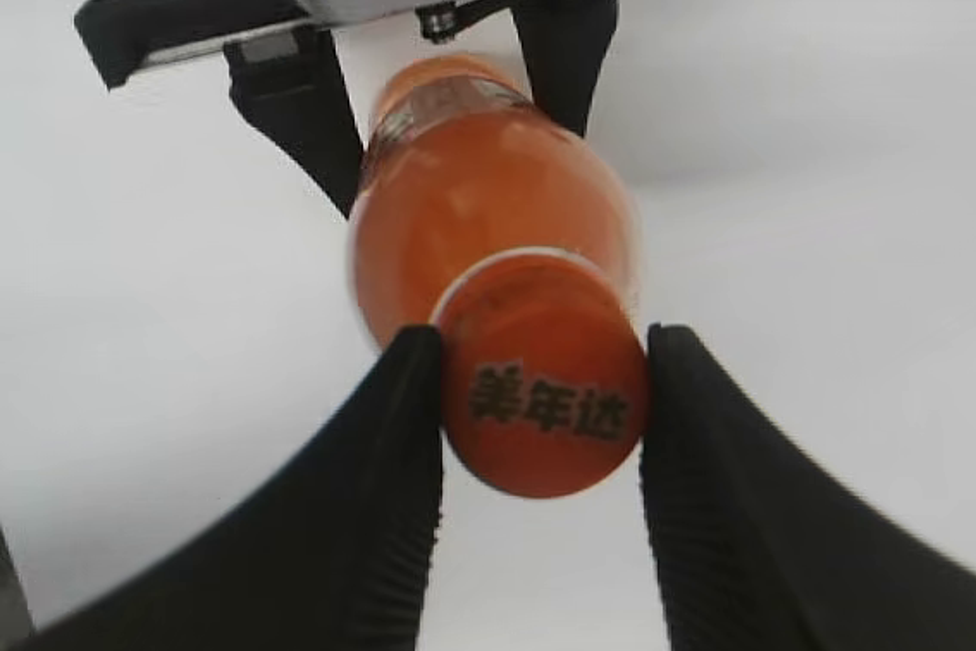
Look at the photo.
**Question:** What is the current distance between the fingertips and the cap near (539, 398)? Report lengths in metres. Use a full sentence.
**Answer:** Measured from the fingertips, the cap near (539, 398) is 0.015 meters away.

